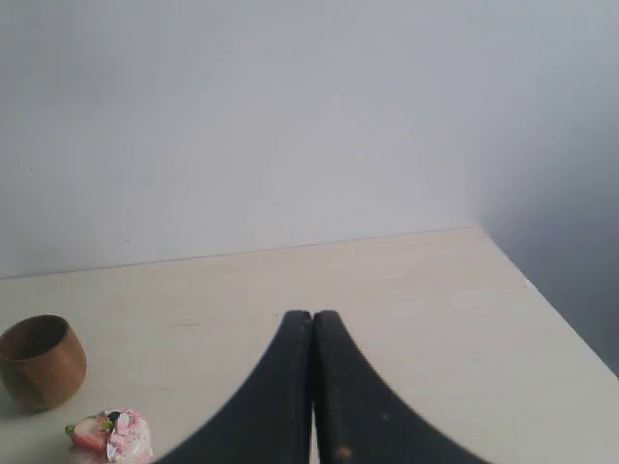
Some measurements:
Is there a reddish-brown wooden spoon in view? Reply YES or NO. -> NO
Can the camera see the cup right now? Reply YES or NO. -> YES
